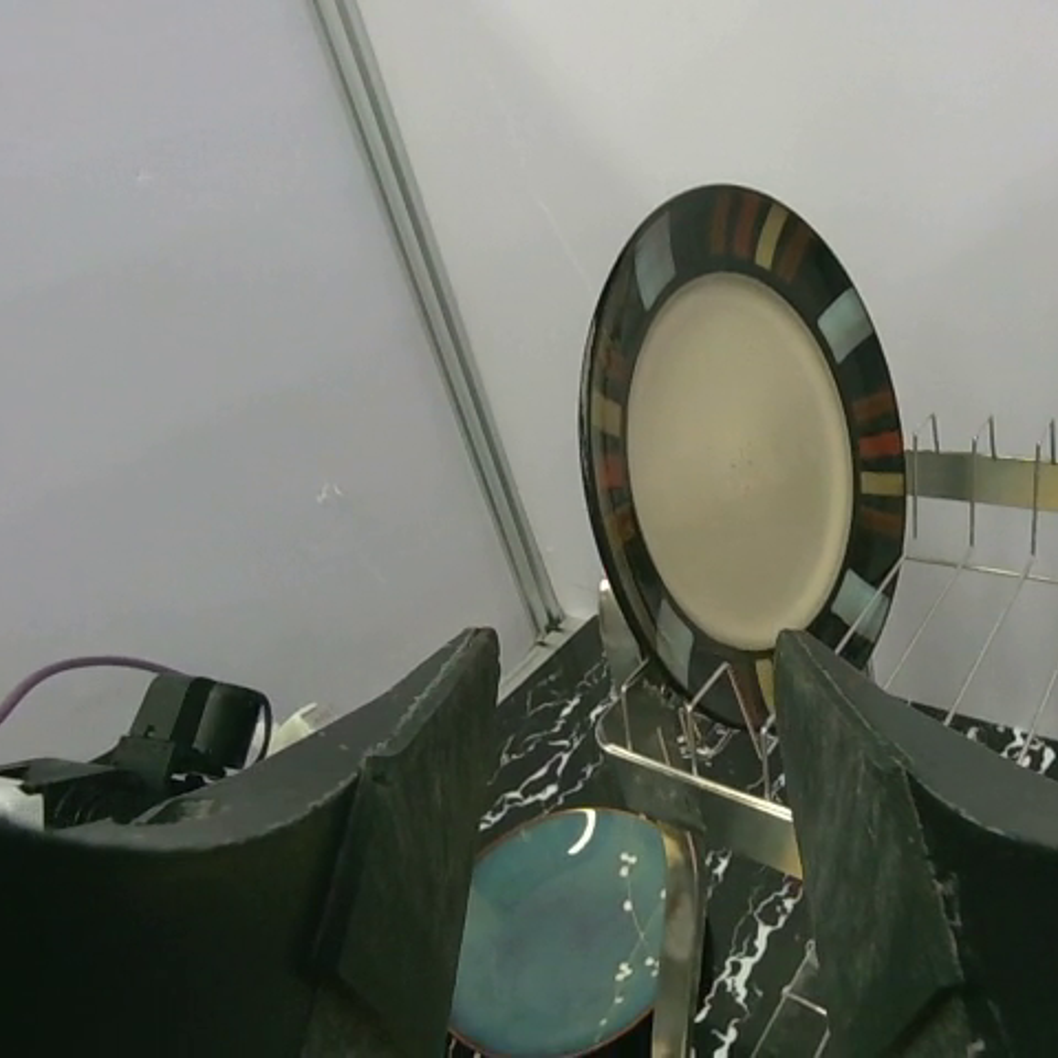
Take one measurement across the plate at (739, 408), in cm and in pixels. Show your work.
Real size ~ 21.2 cm
Edges: (712, 185), (771, 715)
Apparent size = sqrt((771 - 712)**2 + (715 - 185)**2) = 533 px
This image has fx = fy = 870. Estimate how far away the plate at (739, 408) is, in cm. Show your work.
Depth = focal length * real size / apparent size = 870 * 21.2 / 533 = 34.6 cm
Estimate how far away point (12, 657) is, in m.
0.655
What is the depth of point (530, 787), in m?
0.829
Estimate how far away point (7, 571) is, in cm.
64.3
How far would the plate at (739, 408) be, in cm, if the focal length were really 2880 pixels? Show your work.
Depth = focal length * real size / apparent size = 2880 * 21.2 / 533 = 114.6 cm
